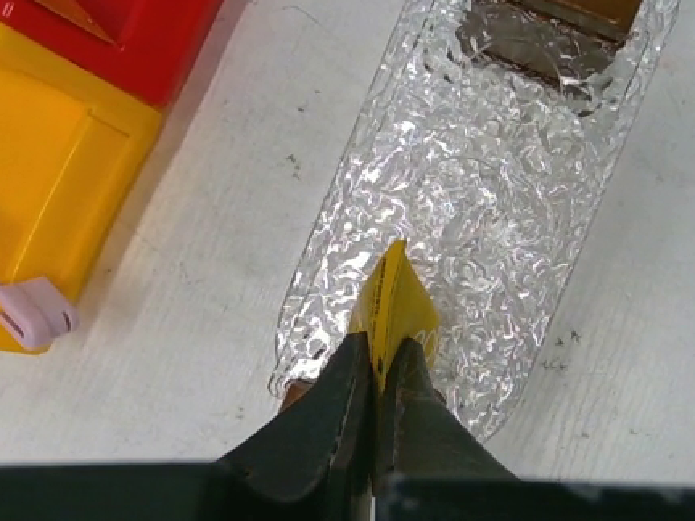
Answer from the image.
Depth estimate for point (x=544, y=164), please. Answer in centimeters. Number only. 28.3
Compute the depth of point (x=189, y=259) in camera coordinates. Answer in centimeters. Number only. 30.7
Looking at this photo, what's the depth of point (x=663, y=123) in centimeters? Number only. 28.0
